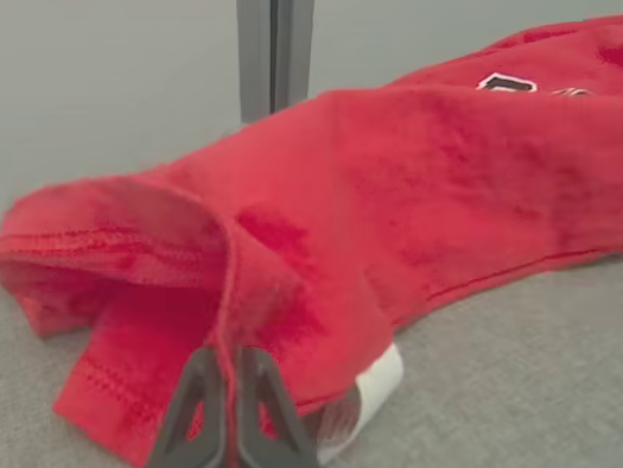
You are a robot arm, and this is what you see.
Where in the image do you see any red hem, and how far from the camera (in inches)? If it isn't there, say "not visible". 539,264, 8.0 inches
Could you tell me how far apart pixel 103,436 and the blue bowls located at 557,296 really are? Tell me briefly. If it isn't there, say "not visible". not visible
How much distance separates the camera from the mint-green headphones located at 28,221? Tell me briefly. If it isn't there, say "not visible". not visible
